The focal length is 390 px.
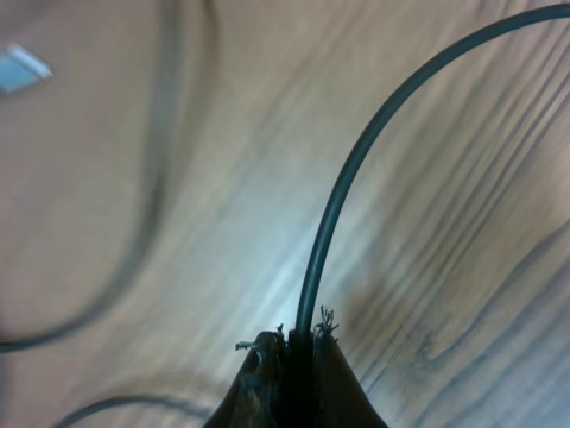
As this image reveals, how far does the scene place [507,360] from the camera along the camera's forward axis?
14.7 cm

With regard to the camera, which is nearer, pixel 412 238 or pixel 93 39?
pixel 412 238

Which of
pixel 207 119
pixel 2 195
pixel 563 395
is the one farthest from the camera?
pixel 2 195

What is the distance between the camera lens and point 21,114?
0.21 meters

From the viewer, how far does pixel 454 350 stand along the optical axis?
15.2cm

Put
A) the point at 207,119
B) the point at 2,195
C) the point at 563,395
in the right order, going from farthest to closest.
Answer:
the point at 2,195
the point at 207,119
the point at 563,395

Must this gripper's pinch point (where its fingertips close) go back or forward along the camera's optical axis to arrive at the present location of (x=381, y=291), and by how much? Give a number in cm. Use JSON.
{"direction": "forward", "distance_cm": 6.6}

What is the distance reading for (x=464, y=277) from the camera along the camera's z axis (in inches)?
6.05

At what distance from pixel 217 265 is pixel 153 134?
7.2 centimetres

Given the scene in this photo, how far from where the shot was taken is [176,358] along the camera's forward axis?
0.593 feet

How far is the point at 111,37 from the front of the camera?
0.666ft

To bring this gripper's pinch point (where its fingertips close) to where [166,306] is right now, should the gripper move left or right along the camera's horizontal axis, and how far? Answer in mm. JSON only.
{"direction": "left", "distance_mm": 61}

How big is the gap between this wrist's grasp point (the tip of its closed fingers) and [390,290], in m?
0.08

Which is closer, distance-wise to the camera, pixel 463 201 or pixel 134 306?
pixel 463 201

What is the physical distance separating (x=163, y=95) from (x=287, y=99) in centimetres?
6.3

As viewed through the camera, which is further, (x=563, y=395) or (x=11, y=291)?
(x=11, y=291)

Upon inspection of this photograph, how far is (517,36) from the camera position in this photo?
156 mm

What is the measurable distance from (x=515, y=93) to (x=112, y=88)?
7.50 inches

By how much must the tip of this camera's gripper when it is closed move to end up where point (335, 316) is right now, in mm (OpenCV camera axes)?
(16, 10, 70)

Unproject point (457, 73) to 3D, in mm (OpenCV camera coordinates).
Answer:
(75, -61, 161)

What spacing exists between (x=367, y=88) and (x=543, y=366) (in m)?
0.14

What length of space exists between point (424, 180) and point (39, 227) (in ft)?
0.63

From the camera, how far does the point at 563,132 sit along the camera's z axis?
149 mm

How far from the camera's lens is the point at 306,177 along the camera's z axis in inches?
6.80

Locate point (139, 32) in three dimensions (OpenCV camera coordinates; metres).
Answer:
(-0.074, -0.092, 0.199)

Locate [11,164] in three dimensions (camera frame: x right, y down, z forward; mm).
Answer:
(-145, -26, 212)

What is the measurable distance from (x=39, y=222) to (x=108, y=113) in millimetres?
67
